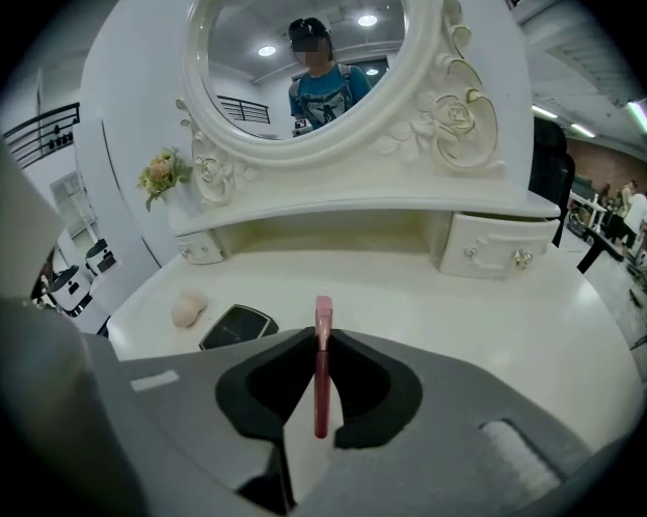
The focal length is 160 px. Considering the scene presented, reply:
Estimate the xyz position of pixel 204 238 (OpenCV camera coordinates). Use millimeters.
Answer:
(-243, -40, 272)

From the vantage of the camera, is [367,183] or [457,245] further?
[367,183]

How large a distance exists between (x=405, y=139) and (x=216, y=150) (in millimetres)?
390

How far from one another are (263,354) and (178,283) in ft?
1.157

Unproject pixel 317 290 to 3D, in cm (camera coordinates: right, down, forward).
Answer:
(-0.8, 4.0, 19.4)

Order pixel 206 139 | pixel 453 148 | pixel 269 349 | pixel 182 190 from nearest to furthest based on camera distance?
pixel 269 349
pixel 453 148
pixel 206 139
pixel 182 190

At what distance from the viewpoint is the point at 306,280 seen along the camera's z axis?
21.1 centimetres

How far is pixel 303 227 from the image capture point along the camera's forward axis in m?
0.337

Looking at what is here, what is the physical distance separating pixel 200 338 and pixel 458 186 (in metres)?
0.427

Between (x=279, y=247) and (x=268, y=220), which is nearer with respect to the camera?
(x=279, y=247)

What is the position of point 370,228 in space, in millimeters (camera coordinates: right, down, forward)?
(90, -57, 292)

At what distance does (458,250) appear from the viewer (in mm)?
141

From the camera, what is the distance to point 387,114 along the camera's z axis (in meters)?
0.172

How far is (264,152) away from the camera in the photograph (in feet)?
0.831

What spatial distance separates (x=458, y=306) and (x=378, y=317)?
0.086m

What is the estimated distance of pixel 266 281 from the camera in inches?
8.82

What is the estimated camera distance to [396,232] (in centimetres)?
26.8

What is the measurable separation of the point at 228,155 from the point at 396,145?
0.339m

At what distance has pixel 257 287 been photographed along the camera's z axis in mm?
219

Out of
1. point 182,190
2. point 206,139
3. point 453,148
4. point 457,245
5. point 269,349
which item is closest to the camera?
point 269,349

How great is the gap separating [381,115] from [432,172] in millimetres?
120

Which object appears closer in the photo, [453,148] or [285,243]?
[453,148]

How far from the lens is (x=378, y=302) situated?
0.527ft
